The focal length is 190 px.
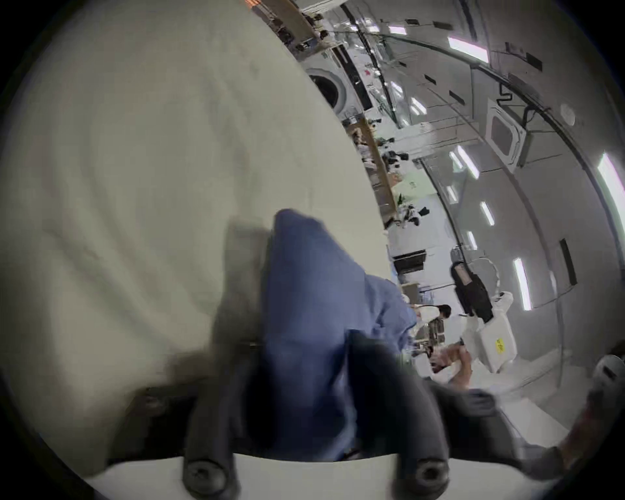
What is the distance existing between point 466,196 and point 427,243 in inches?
96.65

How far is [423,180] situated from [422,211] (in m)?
1.587

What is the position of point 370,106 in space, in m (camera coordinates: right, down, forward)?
(0.446, -1.119, 1.111)

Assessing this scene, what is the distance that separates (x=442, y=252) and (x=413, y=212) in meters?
1.838

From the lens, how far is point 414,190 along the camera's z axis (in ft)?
15.173

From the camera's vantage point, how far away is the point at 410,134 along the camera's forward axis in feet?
17.196

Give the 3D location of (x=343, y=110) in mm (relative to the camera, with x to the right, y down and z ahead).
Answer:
(240, -1080, 1154)

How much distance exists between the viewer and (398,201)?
406.3cm

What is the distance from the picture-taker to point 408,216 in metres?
3.770

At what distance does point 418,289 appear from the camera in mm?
3287

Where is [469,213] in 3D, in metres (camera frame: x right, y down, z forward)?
(5.070, -1.211, 4.508)

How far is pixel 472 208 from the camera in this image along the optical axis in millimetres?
4465

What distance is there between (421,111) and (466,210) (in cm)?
434.1

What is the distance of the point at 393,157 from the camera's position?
12.651 ft

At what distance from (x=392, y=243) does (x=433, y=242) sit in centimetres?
125.5

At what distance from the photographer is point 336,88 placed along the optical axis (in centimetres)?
98.0

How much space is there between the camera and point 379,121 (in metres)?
5.287

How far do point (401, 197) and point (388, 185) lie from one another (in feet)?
8.346
